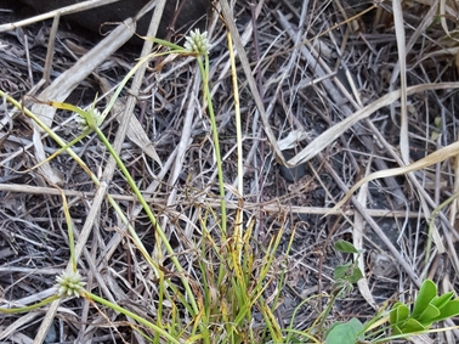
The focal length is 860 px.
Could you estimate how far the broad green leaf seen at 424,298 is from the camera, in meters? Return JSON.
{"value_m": 0.42}
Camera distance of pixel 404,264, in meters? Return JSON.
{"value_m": 0.55}
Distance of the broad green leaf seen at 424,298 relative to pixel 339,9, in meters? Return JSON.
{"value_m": 0.25}
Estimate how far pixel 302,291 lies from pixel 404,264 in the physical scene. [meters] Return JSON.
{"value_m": 0.07}
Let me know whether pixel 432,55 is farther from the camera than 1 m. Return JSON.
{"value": false}
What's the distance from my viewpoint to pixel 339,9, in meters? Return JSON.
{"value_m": 0.58}
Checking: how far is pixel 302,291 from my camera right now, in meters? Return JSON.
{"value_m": 0.53}
